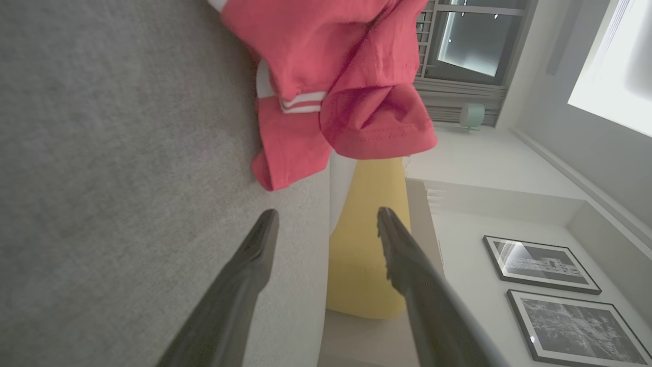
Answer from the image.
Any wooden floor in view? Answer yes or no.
no
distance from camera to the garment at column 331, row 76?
I'd say 0.5 feet.
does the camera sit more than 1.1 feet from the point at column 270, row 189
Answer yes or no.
no
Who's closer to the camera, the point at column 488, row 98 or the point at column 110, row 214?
That would be the point at column 110, row 214.
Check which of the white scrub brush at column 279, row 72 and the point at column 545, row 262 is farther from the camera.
There isn't a white scrub brush in this view.
